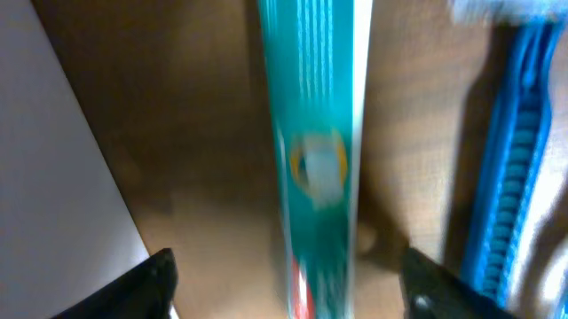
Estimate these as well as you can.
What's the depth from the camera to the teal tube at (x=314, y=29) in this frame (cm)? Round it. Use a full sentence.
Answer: The distance between the lens and the teal tube at (x=314, y=29) is 7 cm.
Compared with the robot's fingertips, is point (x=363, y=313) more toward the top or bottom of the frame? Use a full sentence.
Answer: Point (x=363, y=313) is closer to the bottom edge than the robot's fingertips.
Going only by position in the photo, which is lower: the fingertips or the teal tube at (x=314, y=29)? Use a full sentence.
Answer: In the photo, the fingertips appear lower than the teal tube at (x=314, y=29).
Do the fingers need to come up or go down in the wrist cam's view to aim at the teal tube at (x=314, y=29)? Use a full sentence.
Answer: In the wrist camera image, pointing straight at the teal tube at (x=314, y=29) requires the gripper to move up.
